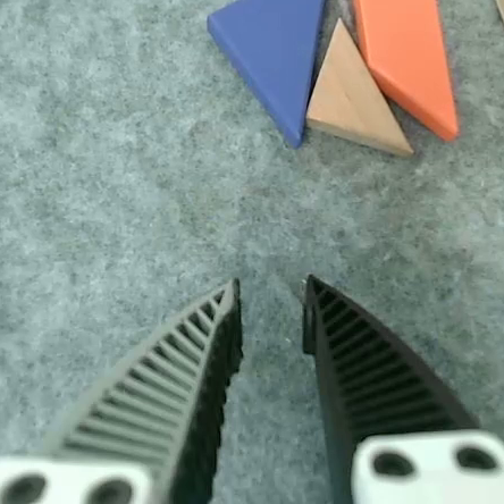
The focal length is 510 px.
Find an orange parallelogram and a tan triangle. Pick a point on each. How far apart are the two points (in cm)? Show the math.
Orange parallelogram: at (402, 44), depth ≈ 15.7 cm
Tan triangle: at (349, 101), depth ≈ 15.1 cm
Difference across the image ≈ 2.5 cm
Depth difference = 15.7 - 15.1 = 0.6 cm
Distance = √(difference across the image² + depth difference²) = √(2.5² + 0.6²) = 2.6 cm
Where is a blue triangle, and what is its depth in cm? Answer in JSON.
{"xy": [276, 38], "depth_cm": 15.7}
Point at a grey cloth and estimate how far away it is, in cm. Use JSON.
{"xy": [72, 185], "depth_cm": 15.6}
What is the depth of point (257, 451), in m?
0.141
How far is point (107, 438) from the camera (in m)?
0.082
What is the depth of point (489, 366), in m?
0.147
